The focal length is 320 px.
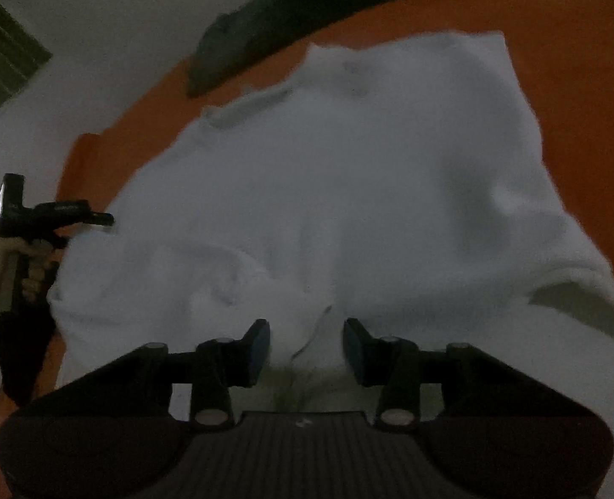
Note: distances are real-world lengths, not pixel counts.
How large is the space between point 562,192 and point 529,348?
0.300 feet

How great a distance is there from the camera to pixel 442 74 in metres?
0.196

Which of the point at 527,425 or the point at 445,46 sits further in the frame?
the point at 445,46

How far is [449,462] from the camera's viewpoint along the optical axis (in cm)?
4.1

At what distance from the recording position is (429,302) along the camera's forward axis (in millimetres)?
149

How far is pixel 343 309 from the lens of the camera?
17.4 cm

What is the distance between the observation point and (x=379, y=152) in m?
0.206

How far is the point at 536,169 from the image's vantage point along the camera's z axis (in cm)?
13.4

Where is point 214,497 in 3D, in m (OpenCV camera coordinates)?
(-0.015, 0.038, 0.036)

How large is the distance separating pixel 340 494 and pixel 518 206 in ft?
0.500

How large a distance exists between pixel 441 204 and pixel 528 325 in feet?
0.269

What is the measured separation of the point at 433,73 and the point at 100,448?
0.889 ft

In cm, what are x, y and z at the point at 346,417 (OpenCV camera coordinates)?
(0.8, 3.4, 5.7)

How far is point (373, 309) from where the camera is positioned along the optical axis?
16.5cm

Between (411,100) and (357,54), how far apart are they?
102mm

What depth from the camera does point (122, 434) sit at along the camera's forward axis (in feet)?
0.150

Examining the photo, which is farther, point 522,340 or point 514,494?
point 522,340

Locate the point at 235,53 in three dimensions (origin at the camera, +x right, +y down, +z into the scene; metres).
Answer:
(-0.122, -0.333, 0.455)

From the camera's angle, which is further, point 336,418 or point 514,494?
point 336,418

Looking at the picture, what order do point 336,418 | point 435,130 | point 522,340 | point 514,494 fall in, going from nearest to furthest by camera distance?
point 514,494, point 336,418, point 522,340, point 435,130

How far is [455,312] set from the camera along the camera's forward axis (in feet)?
0.464

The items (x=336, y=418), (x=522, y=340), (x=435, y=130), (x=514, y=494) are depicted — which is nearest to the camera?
(x=514, y=494)
